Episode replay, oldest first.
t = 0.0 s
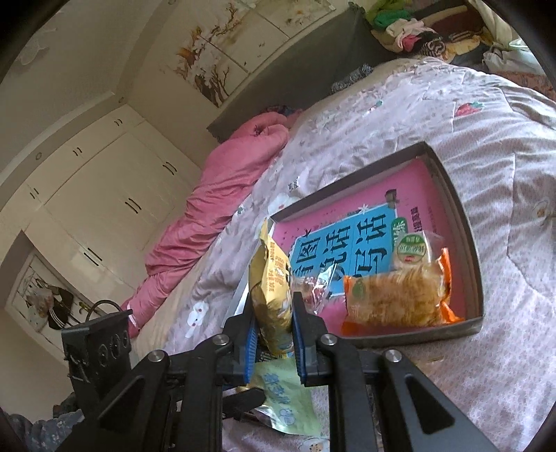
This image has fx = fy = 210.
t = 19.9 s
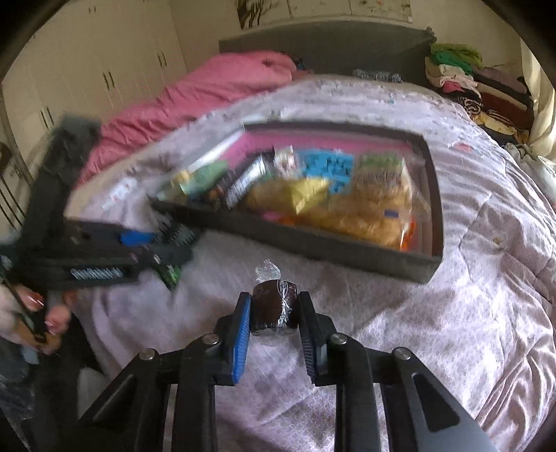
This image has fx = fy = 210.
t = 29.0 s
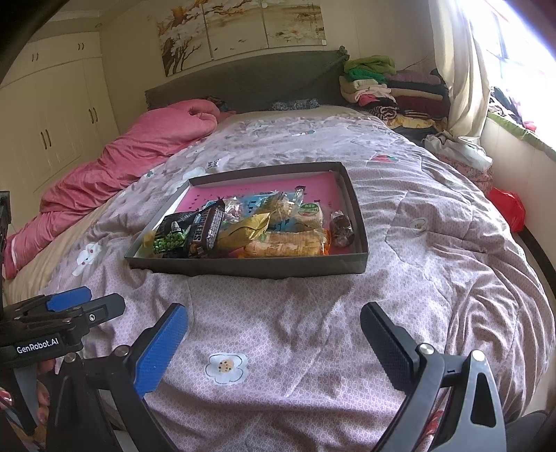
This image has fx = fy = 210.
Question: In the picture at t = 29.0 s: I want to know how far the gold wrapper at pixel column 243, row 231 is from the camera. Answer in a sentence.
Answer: The gold wrapper at pixel column 243, row 231 lies at roughly 19.1cm from the camera.

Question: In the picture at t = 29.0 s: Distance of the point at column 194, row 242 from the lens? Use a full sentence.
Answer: The distance between the camera and the point at column 194, row 242 comes out to 22.8cm.

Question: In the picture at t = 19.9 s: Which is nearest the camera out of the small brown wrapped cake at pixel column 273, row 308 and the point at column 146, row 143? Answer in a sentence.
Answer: Comparing how far the small brown wrapped cake at pixel column 273, row 308 and the point at column 146, row 143 are from the camera, the nearer is the small brown wrapped cake at pixel column 273, row 308.

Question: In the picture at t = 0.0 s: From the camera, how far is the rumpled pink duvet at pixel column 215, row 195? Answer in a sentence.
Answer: The rumpled pink duvet at pixel column 215, row 195 lies at roughly 80.9cm from the camera.

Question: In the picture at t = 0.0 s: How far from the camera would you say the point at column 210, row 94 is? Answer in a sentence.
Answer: The point at column 210, row 94 lies at roughly 201.9cm from the camera.

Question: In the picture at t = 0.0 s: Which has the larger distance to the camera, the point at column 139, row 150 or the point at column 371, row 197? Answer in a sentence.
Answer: Looking at the point at column 139, row 150 and the point at column 371, row 197, the one further back is the point at column 139, row 150.

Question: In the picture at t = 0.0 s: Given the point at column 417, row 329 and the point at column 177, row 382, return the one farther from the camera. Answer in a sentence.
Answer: Of the two, the point at column 417, row 329 and the point at column 177, row 382, the farther is the point at column 417, row 329.

